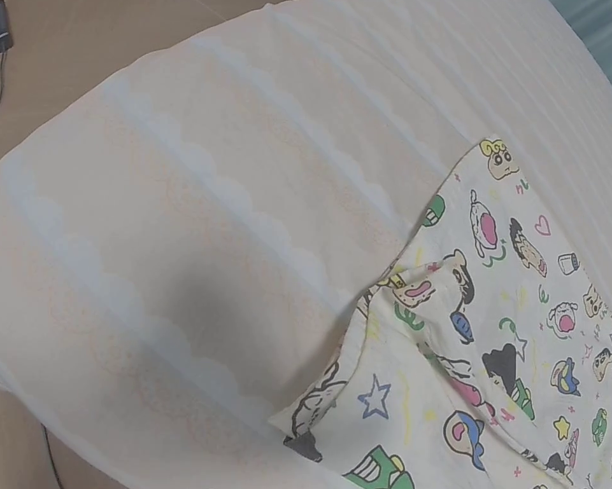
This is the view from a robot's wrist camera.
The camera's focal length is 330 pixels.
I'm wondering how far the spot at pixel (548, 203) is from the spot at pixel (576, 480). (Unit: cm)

Roughly 30.5 centimeters.

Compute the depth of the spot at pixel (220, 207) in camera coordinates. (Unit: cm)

18.3 centimeters.

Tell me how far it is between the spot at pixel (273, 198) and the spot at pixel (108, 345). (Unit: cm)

They're about 11.5 centimeters apart.

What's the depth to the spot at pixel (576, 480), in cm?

Its depth is about 18.3 centimeters.

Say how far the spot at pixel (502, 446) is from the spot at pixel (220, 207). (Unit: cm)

They're about 23.6 centimeters apart.

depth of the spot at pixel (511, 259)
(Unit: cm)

It's about 25.3 centimeters away.

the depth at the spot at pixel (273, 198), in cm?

Roughly 19.7 centimeters.

